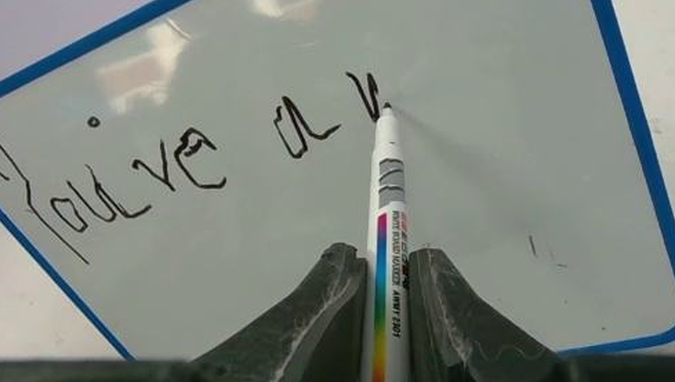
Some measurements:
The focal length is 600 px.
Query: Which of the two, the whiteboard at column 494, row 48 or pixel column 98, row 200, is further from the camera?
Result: Pixel column 98, row 200.
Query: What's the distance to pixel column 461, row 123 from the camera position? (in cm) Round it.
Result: 22 centimeters.
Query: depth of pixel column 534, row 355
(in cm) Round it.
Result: 8 centimeters.
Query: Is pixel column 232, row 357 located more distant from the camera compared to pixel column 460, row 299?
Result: No.
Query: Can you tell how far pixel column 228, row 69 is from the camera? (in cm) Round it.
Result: 23 centimeters.
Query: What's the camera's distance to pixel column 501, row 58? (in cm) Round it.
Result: 20 centimeters.
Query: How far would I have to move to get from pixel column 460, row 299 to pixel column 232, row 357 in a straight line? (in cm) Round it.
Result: 4 centimeters.
